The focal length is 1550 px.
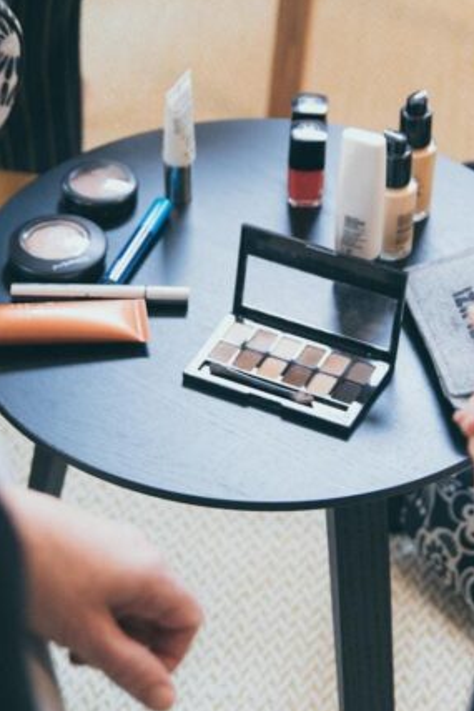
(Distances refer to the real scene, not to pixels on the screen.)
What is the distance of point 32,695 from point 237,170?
838mm

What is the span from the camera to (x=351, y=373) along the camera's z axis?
115 centimetres

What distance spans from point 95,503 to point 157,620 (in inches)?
29.1

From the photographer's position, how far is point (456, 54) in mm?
2228

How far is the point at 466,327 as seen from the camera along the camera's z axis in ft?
3.89

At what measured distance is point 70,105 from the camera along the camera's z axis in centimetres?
175

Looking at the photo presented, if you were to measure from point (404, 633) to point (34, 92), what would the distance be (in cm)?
72

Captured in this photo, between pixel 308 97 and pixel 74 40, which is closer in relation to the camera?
pixel 308 97

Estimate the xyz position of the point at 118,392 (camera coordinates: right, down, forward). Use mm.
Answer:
(-87, 27, 1157)

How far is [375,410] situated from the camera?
1.14 meters

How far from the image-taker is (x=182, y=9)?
232 centimetres

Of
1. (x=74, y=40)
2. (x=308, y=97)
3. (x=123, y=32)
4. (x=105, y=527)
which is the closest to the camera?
(x=105, y=527)

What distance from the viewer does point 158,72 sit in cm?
220

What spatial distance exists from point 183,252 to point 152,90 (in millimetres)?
934

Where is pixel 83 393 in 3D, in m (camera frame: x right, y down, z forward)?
(-0.11, 0.03, 1.15)

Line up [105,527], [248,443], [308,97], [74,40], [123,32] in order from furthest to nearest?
[123,32] → [74,40] → [308,97] → [248,443] → [105,527]

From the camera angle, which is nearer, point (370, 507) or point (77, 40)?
point (370, 507)

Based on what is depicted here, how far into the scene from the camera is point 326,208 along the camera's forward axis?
131 cm

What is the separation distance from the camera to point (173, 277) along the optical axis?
1.25m

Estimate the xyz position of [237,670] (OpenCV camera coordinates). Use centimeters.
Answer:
(0, 29, 145)

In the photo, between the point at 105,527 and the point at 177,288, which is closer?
the point at 105,527

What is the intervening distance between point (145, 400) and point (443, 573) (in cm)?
46

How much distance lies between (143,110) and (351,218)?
94cm
